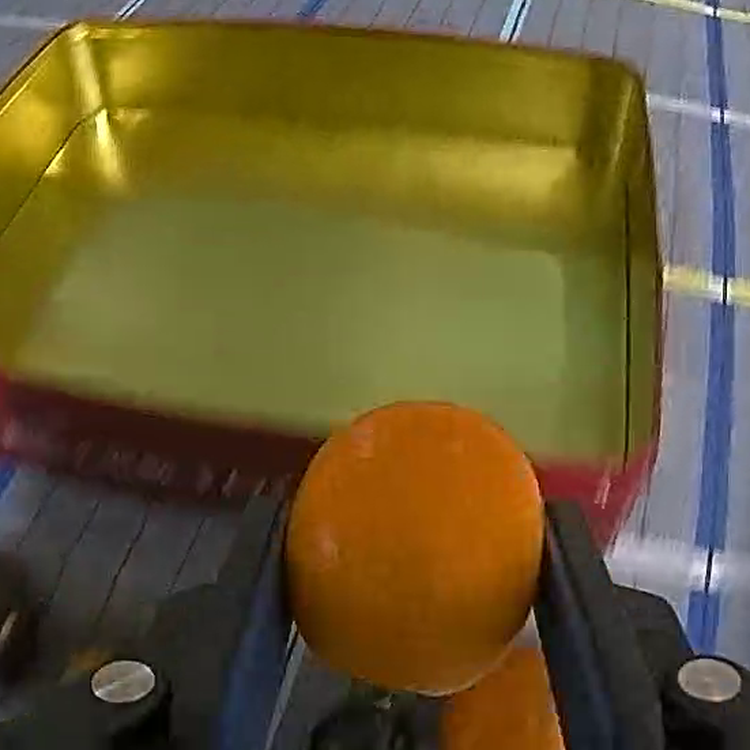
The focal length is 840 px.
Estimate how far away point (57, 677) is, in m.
0.191
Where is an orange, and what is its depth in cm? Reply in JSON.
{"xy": [419, 512], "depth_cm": 10.0}
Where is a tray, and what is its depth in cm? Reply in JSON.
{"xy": [193, 248], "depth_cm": 29.5}
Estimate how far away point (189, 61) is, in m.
0.317
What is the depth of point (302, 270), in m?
0.288
